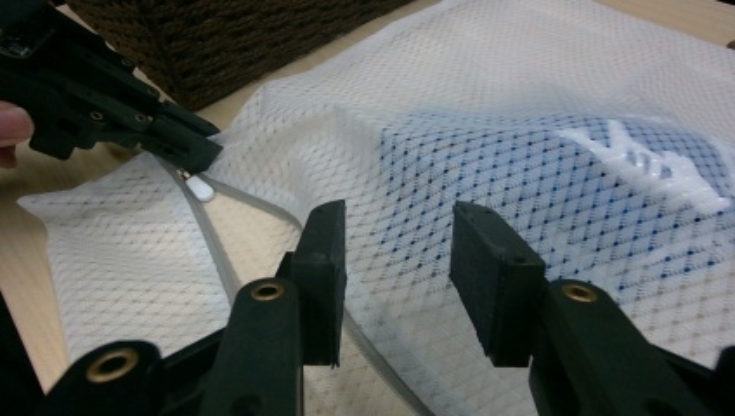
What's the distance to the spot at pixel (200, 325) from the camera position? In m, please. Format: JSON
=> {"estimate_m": 0.176}
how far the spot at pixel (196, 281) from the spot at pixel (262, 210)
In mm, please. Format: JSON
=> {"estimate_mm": 52}
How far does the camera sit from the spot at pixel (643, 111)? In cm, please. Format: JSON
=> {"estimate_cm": 26.5}
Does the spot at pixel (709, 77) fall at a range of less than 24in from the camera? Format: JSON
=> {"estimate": true}
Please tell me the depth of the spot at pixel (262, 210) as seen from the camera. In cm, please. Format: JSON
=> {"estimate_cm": 21.8}
